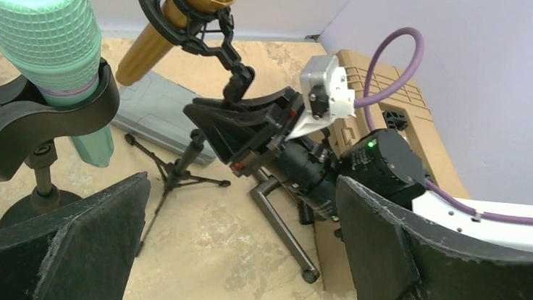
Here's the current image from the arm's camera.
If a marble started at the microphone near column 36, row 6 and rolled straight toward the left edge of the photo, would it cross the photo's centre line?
no
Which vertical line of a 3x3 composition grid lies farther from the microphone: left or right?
right
